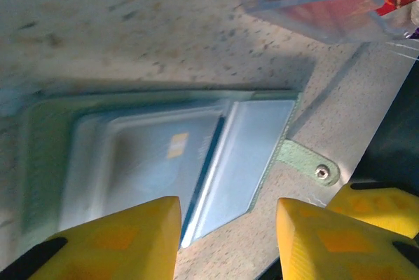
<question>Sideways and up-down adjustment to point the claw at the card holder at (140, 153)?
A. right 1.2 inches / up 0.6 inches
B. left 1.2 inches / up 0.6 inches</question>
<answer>B</answer>
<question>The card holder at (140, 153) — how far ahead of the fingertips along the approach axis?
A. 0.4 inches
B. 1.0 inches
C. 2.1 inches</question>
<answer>A</answer>
